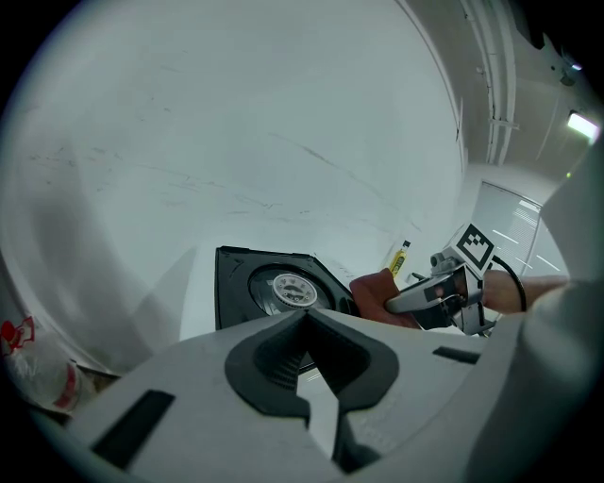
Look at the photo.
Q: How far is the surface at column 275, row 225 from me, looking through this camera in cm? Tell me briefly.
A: 32.0 centimeters.
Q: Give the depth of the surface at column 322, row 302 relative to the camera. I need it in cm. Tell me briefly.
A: The depth is 19.9 centimeters.
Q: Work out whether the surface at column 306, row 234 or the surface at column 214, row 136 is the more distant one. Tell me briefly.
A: The surface at column 306, row 234 sits farther back.
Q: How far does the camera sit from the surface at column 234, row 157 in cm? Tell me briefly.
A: I'd estimate 22.1 centimeters.
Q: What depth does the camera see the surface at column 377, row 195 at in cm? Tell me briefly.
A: Roughly 44.7 centimeters from the viewpoint.
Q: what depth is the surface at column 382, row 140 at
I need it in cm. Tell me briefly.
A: Close to 35.7 centimeters.
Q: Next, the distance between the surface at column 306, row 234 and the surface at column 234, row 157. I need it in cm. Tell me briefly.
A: About 24.1 centimeters, straight-line.
